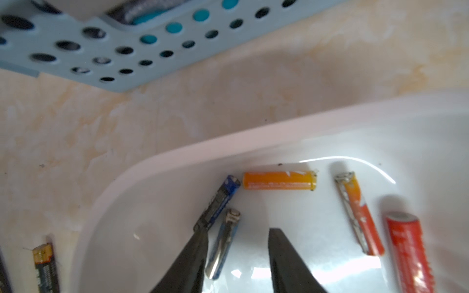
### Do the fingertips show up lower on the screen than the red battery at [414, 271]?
no

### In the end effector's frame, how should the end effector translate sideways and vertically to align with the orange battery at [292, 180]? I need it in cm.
3.3 centimetres right and 2.6 centimetres up

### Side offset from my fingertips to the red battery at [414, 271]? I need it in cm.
9.3 centimetres right

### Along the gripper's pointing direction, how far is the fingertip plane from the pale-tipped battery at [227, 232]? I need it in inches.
0.4 inches

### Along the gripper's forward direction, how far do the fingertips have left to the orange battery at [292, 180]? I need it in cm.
1.6 centimetres

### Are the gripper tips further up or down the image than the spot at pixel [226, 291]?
up

